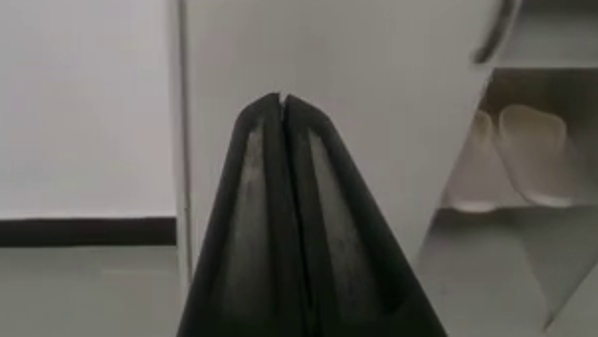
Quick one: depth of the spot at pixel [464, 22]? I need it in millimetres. 436 millimetres
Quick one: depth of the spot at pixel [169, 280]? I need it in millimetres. 948 millimetres
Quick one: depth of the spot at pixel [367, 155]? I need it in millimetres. 523 millimetres
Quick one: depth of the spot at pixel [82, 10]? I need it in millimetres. 678 millimetres
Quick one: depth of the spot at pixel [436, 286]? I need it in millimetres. 863 millimetres
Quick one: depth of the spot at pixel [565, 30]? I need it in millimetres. 599 millimetres
